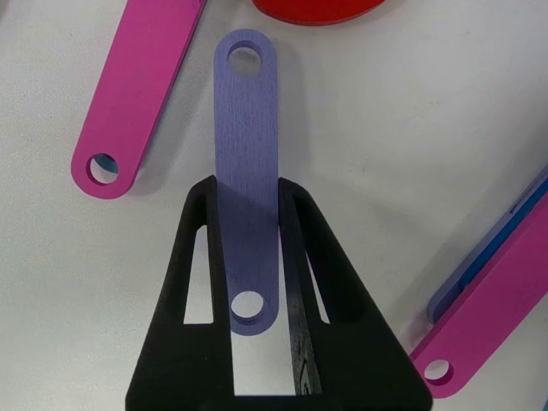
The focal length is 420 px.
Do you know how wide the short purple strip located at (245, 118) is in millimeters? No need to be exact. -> 17 millimeters
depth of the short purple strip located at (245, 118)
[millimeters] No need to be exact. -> 116 millimeters
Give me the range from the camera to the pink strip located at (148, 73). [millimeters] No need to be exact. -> 122 millimeters
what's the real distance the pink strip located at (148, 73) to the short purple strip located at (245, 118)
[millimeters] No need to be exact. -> 32 millimeters
